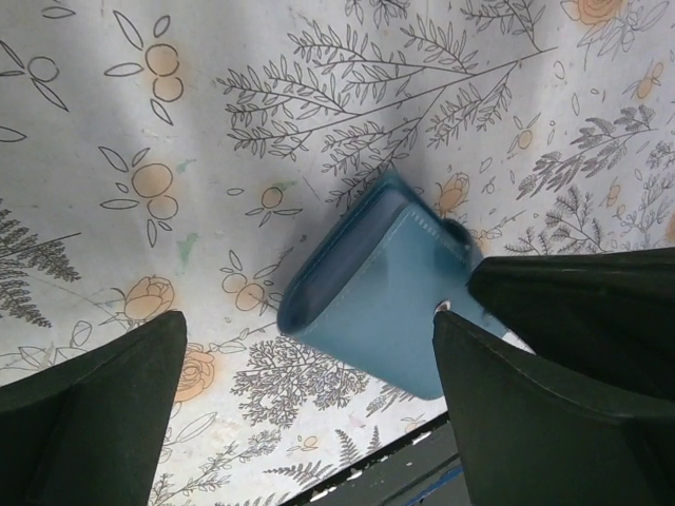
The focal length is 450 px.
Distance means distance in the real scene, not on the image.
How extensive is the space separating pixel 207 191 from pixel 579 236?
9.15 inches

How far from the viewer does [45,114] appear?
0.401ft

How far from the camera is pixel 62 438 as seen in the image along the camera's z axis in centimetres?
7.4

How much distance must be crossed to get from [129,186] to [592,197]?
25.3 centimetres

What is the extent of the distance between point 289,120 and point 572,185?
0.583ft

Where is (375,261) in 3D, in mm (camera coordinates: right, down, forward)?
(14, 3, 165)

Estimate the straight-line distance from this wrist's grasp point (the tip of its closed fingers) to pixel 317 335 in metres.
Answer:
0.022

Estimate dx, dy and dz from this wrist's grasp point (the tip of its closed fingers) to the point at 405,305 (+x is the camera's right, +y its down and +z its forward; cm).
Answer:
(3.6, 0.0, 3.2)

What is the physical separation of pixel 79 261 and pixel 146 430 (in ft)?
0.209

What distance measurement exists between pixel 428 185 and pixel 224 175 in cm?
9.3

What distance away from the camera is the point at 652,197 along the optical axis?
0.308 metres

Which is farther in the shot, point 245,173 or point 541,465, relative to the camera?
point 245,173

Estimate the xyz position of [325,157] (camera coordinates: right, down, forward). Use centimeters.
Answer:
(-0.5, -3.6, 17.2)

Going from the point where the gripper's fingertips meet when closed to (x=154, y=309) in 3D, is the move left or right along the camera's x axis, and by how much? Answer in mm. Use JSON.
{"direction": "left", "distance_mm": 58}

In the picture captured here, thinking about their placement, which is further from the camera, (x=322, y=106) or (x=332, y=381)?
(x=332, y=381)

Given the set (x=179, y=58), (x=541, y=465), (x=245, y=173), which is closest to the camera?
(x=541, y=465)

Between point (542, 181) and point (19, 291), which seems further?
point (542, 181)

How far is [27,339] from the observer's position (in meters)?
0.144

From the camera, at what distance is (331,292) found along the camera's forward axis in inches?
6.54

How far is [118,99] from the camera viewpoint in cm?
13.0

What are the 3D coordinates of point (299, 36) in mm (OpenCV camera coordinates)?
(-13, -71, 149)

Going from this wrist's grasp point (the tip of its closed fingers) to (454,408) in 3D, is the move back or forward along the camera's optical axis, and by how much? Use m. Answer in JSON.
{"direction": "back", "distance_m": 0.019}

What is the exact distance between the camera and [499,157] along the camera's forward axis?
0.219m

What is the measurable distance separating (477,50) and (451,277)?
0.306 ft

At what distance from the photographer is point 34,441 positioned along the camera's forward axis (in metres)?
0.066

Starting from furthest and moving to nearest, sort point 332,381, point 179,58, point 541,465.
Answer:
point 332,381 > point 179,58 > point 541,465

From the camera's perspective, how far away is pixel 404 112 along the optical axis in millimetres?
181
